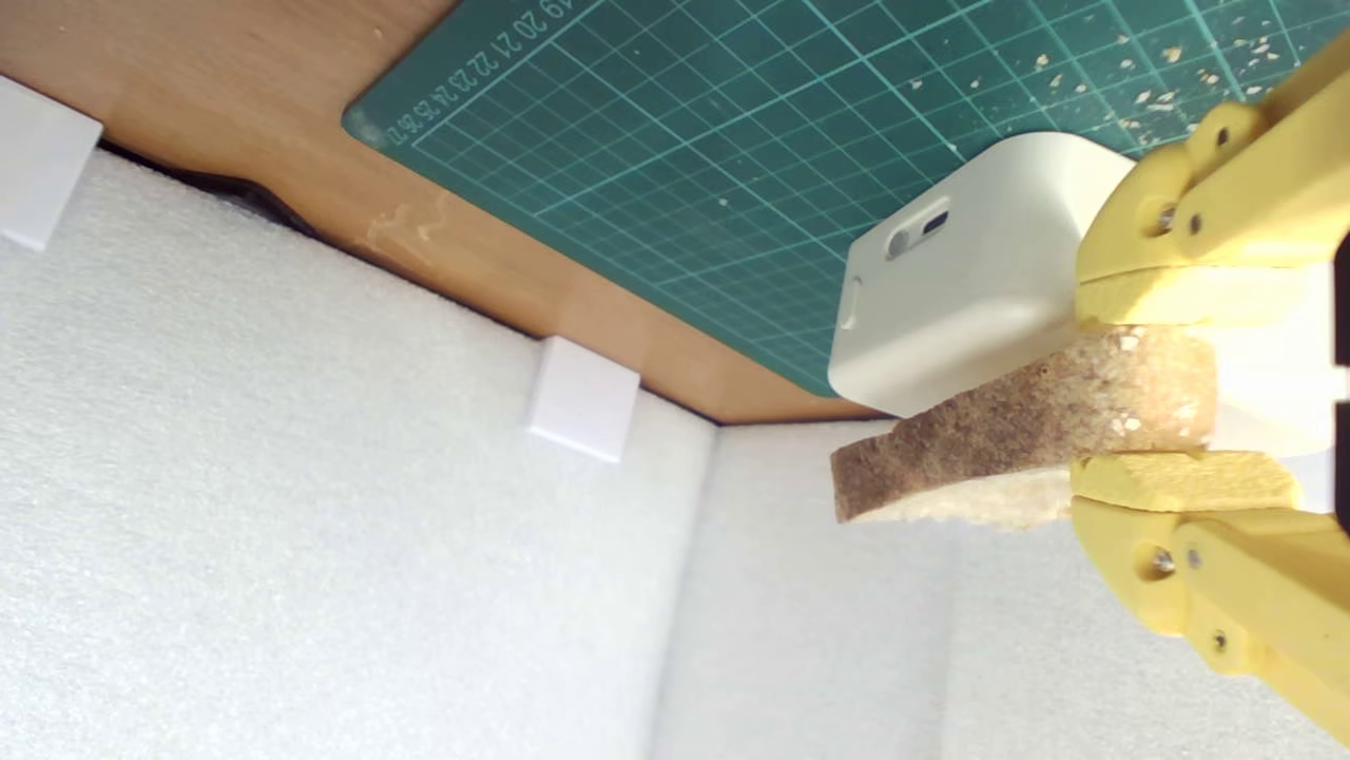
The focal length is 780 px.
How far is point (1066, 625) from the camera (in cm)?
38.5
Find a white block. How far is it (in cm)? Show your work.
Position in the image: (583, 386)
Opposite edges: (571, 446), (594, 353)
Apparent span = √((594 − 571)² + (446 − 353)²) = 96 px
Physical span ≈ 6.4 cm
Distance from the camera = focal length × physical span / apparent span = 780 × 6.4 / 96 = 52.0 cm
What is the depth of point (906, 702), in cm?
42.9
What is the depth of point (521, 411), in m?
0.501
